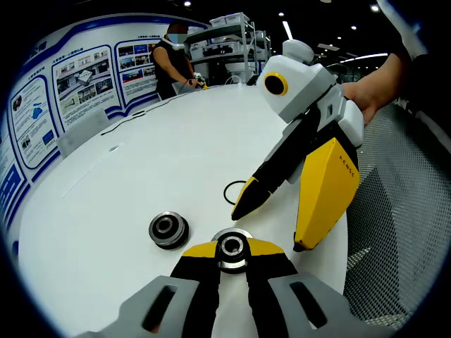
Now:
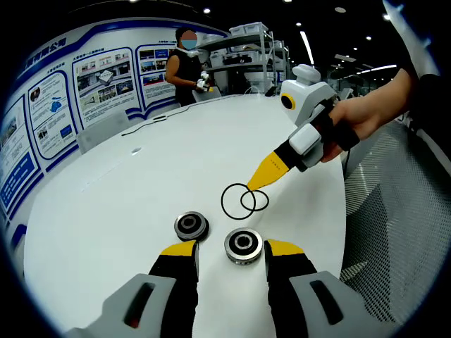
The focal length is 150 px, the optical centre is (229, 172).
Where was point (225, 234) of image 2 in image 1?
[209, 237]
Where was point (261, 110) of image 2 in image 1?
[242, 98]
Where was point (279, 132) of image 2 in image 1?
[263, 120]
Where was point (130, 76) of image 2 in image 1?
[109, 74]
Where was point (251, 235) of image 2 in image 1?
[241, 237]
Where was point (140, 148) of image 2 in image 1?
[118, 145]
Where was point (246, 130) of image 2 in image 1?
[227, 119]
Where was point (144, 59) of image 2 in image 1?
[123, 56]
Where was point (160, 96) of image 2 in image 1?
[140, 92]
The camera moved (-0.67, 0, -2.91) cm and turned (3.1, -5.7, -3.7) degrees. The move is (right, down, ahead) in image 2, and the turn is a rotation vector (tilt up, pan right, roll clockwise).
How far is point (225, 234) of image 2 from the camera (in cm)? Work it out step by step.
Match in image 1: (209, 237)
Lens distortion: too large to triangulate
Depth by eye ≈ 17.9 cm
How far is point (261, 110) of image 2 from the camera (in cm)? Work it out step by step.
Match in image 1: (242, 98)
Lens distortion: too large to triangulate
Depth by eye ≈ 75.2 cm
